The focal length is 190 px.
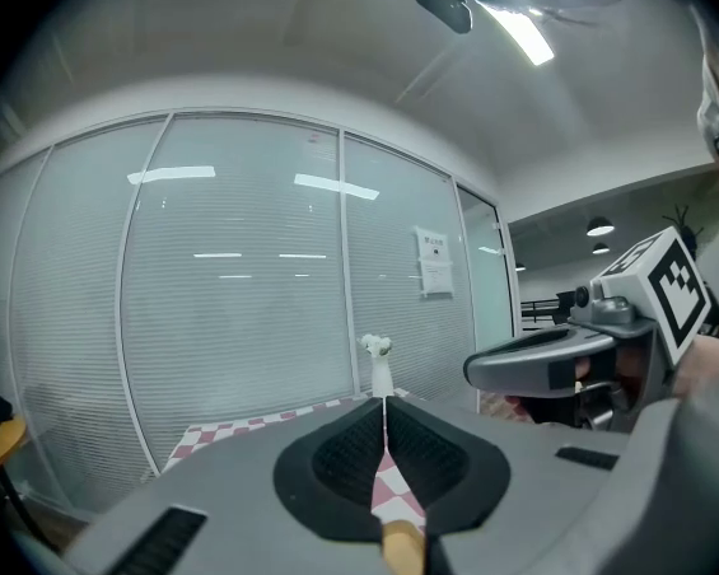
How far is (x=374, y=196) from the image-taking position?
3.818 feet

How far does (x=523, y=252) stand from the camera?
3709 millimetres

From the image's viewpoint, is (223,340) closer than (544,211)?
Yes

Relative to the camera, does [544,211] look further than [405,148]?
Yes

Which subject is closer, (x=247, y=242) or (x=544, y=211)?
(x=247, y=242)

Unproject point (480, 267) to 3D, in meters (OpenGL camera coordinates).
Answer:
(1.153, 0.202, -1.629)

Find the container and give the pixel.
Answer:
[402, 550]

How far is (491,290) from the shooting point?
1.687 metres

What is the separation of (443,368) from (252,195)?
1.569m

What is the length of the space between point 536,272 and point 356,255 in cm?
504.7

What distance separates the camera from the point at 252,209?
85.5 centimetres

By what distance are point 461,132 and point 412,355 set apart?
105.09 inches

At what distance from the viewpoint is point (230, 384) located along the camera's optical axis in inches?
27.63

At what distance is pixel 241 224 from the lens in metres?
0.824

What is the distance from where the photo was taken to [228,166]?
0.819m

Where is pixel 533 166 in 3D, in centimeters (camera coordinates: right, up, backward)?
(222.7, 165.3, -169.8)

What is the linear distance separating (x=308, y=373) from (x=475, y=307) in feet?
4.477

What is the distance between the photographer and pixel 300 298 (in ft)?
2.941
